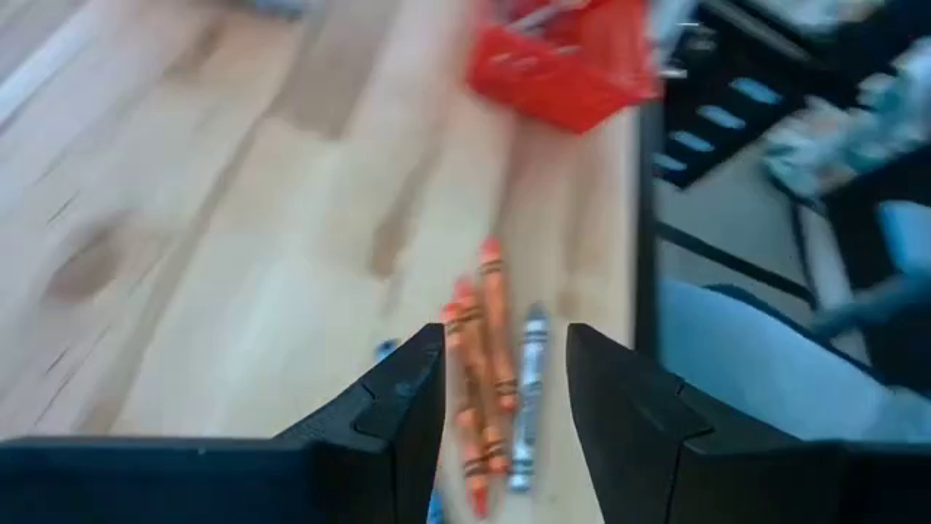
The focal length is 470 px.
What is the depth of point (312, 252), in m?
0.214
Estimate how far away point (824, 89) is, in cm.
48.3
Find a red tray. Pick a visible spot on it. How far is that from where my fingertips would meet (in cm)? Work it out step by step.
Where the fingertips would meet: pixel (512, 348), depth: about 11.0 cm
Red tray: pixel (560, 86), depth: about 27.4 cm
Forward = object depth - fingertip depth = 27.4 - 11.0 = 16.4 cm
Right of the fingertips: about 4.4 cm
Down from the fingertips: about -12.3 cm
Distance = sqrt(forward^2 + right^2 + down^2) = sqrt(16.4^2 + 4.4^2 + (-12.3)^2) = 21.0 cm
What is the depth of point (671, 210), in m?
1.673
